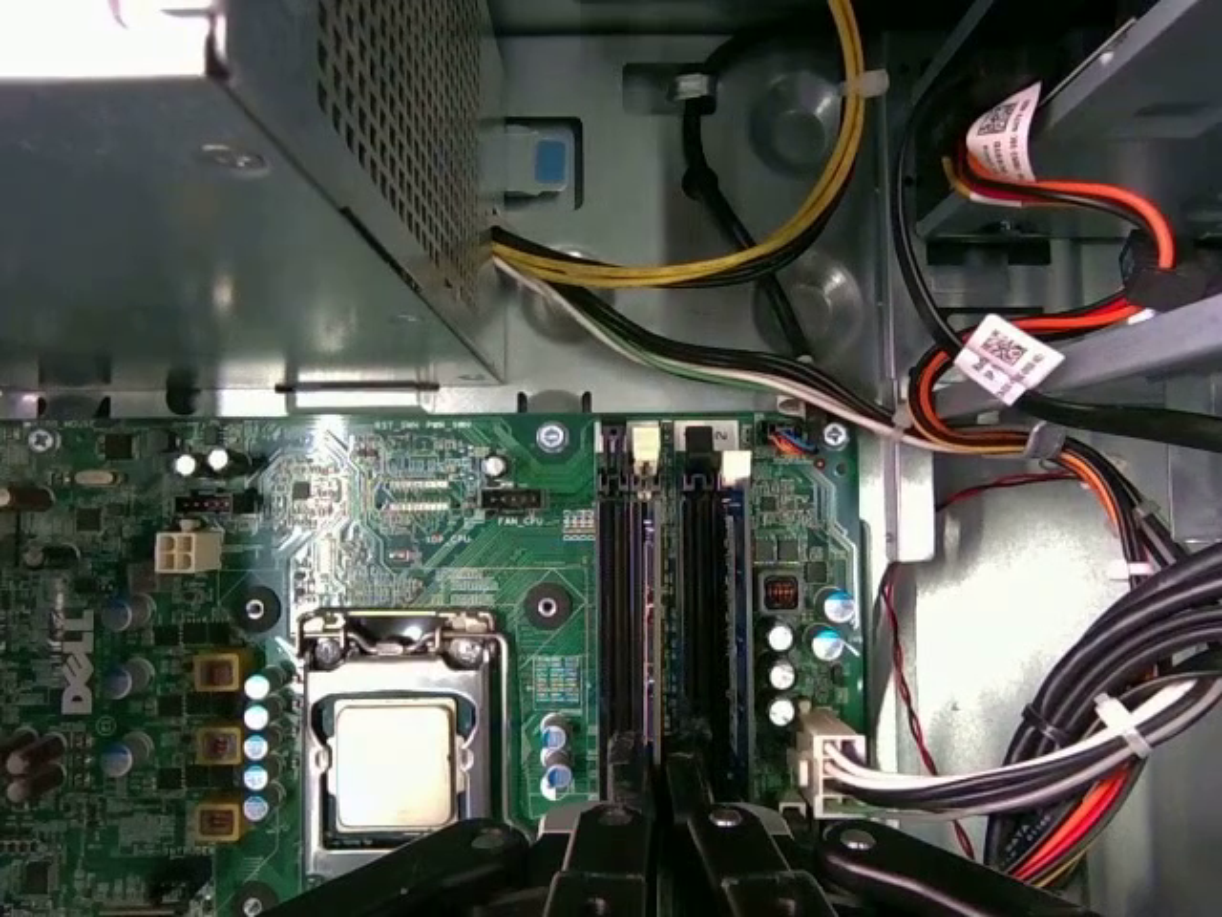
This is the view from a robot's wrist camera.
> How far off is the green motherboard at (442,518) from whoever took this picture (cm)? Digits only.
19.4
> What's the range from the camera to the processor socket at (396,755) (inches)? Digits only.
7.3
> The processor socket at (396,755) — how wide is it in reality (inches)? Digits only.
1.2
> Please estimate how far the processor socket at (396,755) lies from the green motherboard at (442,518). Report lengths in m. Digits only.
0.059
